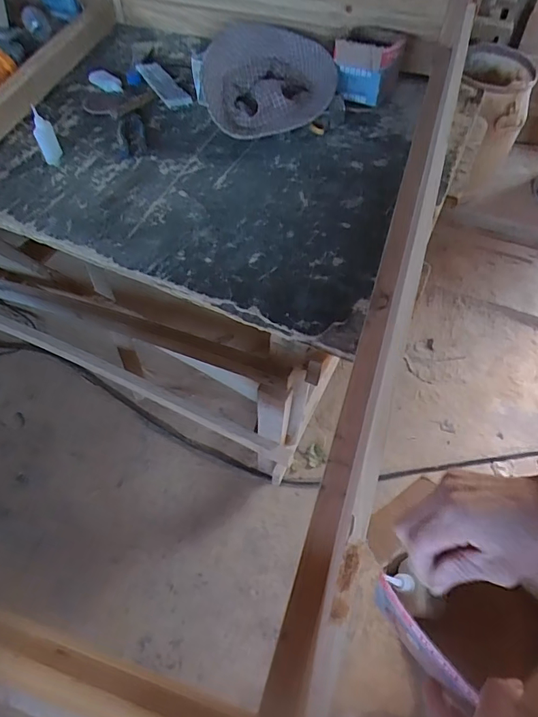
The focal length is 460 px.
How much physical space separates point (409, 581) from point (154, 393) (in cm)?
85.0

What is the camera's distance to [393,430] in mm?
1322

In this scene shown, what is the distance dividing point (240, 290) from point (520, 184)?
1.526 metres

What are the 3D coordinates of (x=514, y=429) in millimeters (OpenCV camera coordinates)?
(712, 206, 1325)

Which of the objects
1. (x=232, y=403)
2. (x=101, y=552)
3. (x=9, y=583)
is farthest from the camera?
(x=232, y=403)

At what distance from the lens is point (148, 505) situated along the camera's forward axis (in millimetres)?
1222

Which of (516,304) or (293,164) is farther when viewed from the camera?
(516,304)

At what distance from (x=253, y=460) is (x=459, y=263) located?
3.268 ft

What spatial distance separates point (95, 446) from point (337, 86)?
1060mm

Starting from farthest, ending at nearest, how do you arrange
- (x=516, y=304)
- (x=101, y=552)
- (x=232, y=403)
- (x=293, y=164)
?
(x=516, y=304), (x=232, y=403), (x=101, y=552), (x=293, y=164)

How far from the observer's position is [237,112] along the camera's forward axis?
92.3 cm

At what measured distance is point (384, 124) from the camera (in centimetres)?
95.7

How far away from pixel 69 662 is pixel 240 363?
19.67 inches

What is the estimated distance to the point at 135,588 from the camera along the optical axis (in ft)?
3.574

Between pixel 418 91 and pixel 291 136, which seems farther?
pixel 418 91

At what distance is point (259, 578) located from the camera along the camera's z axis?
1116mm

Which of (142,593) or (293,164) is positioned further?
(142,593)

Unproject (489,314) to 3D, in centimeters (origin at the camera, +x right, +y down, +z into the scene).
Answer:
(73.4, -14.6, 152.3)

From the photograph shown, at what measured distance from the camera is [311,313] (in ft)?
2.270

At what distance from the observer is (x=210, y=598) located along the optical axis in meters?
1.079

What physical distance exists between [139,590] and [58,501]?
302mm

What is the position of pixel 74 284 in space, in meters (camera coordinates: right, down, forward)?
(-0.495, -0.188, 1.164)

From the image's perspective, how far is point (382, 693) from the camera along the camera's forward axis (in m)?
0.946
